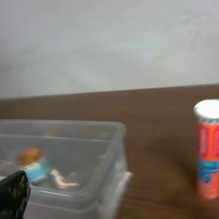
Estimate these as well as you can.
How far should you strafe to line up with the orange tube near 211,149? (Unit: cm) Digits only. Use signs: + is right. 9.9
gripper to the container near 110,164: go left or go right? left
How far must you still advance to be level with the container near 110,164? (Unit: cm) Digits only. 11.6
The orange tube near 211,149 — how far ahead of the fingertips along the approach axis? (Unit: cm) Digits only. 11.4
